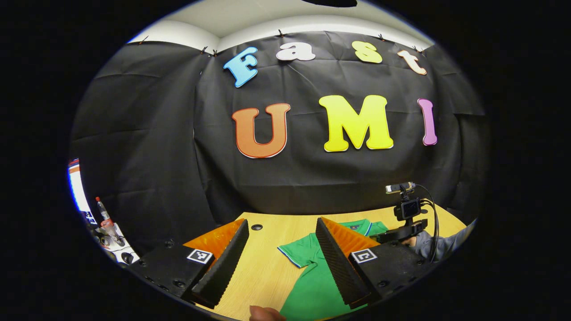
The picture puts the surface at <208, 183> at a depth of 737 millimeters.
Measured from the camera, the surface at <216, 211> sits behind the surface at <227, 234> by 650 millimeters.
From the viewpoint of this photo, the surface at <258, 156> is 725 millimeters away.
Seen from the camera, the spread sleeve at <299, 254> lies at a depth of 357 millimeters.
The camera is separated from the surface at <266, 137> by 717 millimeters.
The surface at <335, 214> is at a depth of 652 millimeters.
